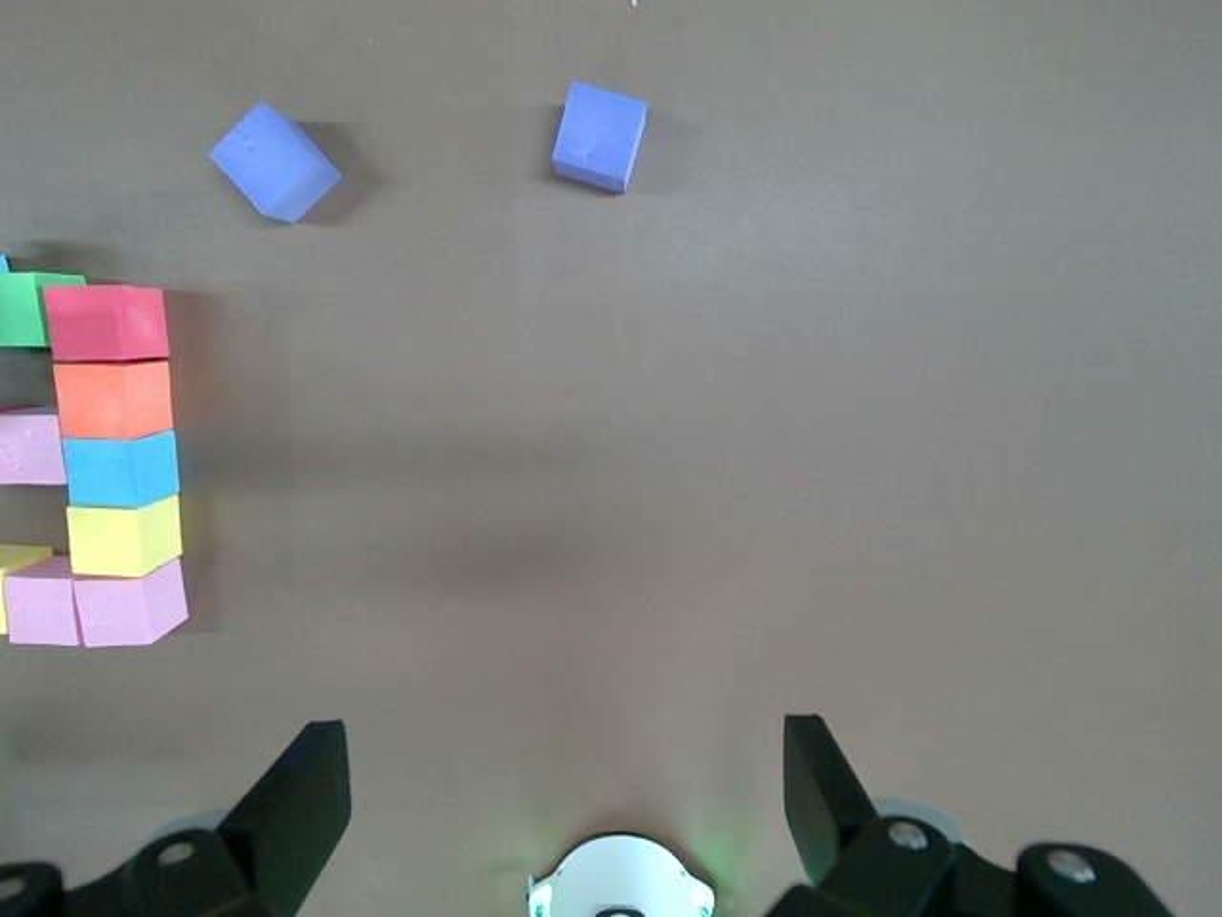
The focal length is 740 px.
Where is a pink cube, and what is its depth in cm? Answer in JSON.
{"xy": [125, 612], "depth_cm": 64.2}
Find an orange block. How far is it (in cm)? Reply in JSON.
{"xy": [107, 400], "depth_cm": 60.8}
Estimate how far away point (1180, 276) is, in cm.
63.5
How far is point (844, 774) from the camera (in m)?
0.13
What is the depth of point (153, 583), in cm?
65.7
